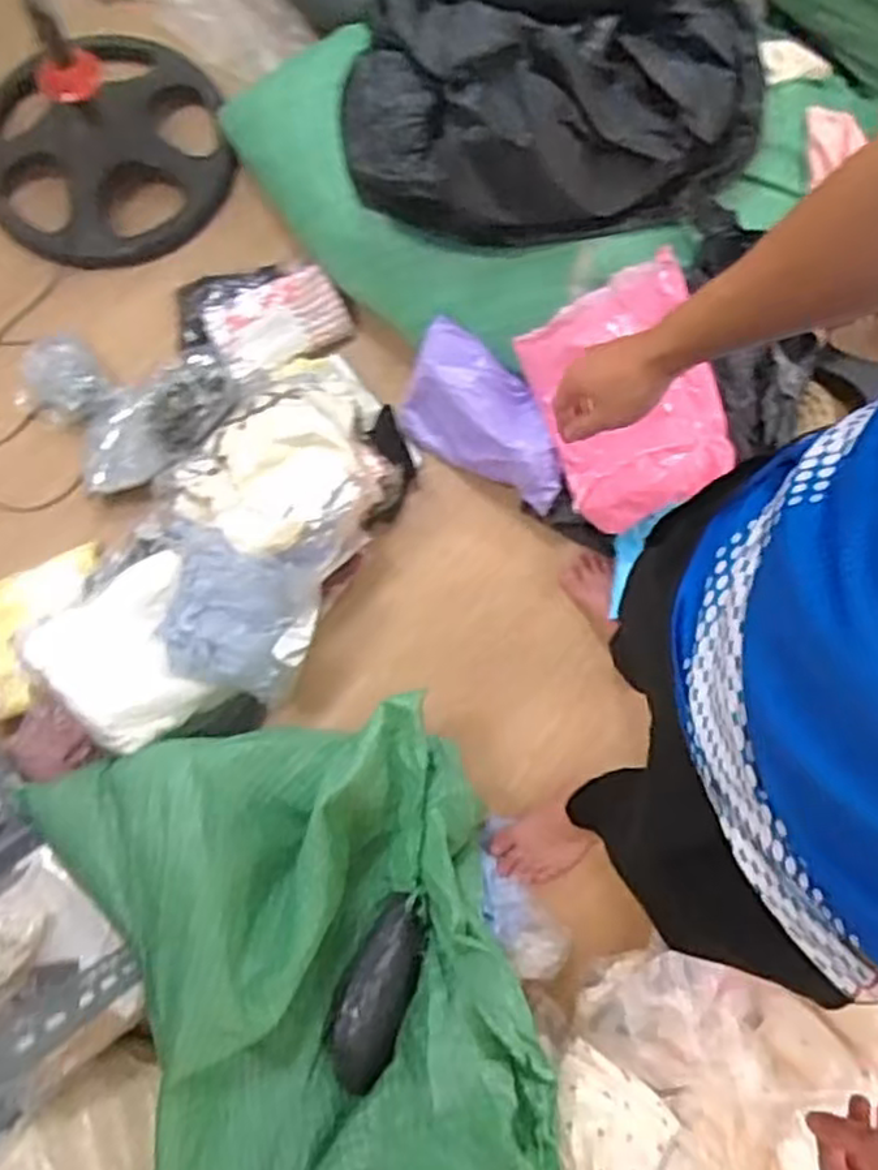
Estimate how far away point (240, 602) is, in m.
1.19
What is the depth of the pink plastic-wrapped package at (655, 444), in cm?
125.4
